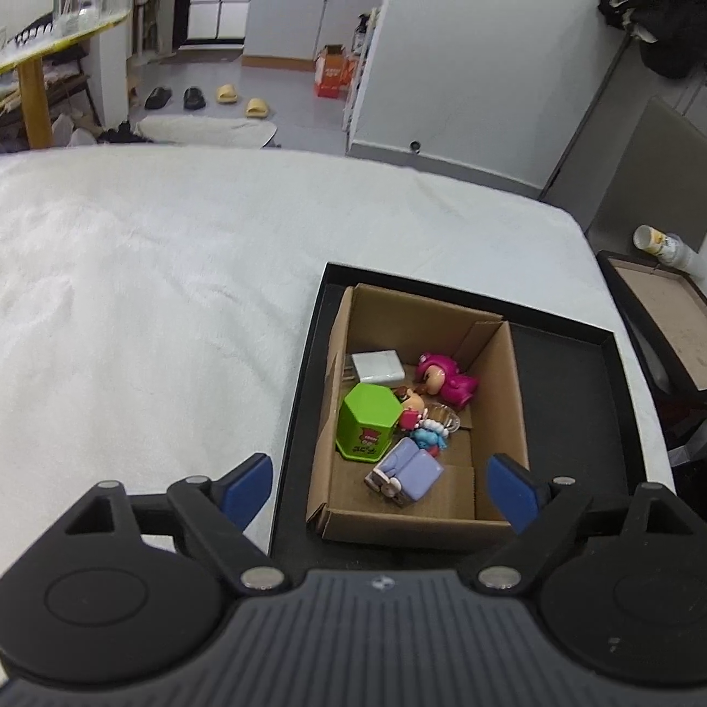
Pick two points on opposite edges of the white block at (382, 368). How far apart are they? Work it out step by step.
Actual span ≈ 4.7 cm
Edges: (356, 371), (403, 367)
Span in pixels = √((403 − 356)² + (371 − 367)²) = 47 px
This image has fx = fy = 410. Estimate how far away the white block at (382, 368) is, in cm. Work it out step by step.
Depth = focal length × actual span / span in pixels = 410 × 4.7 / 47 = 41.0 cm
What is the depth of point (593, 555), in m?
0.060
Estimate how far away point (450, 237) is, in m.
0.605
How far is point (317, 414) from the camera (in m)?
0.377
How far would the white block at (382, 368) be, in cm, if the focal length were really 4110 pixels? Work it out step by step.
Depth = focal length × actual span / span in pixels = 4110 × 4.7 / 47 = 411.0 cm
